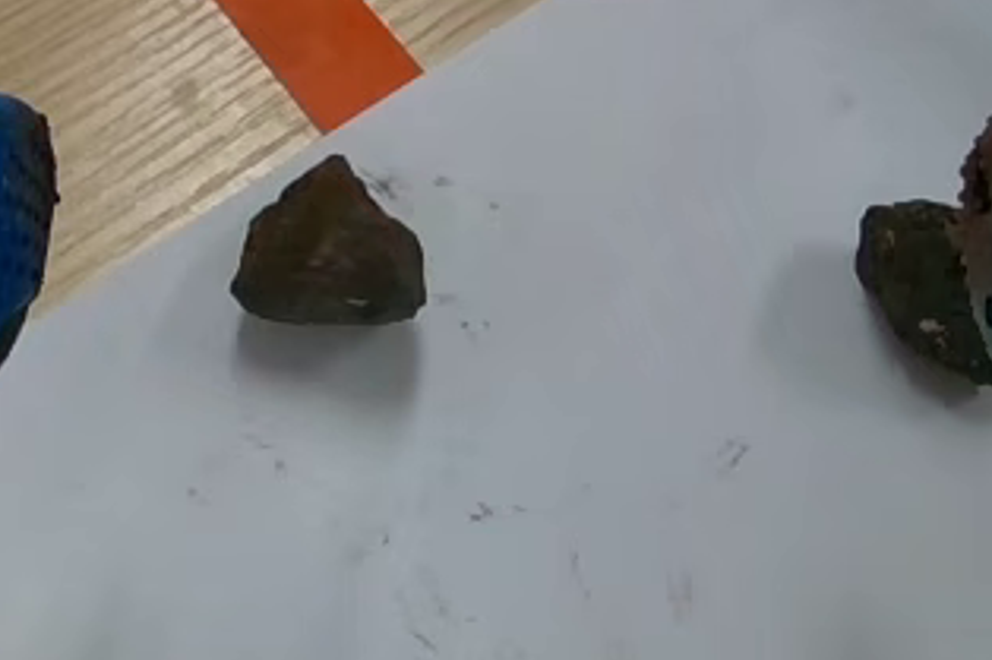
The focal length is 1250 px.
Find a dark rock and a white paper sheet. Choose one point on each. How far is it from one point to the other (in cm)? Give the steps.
Dark rock: pixel (330, 257), depth ≈ 16.4 cm
White paper sheet: pixel (601, 573), depth ≈ 16.4 cm
Difference across the image ≈ 5.5 cm
Depth difference = 16.4 - 16.4 = 0.0 cm
Straight-line distance = √(difference across the image² + depth difference²) = √(5.5² + 0.0²) = 5.5 cm
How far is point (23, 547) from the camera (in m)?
0.160
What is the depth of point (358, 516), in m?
0.165
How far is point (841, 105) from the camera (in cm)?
20.0
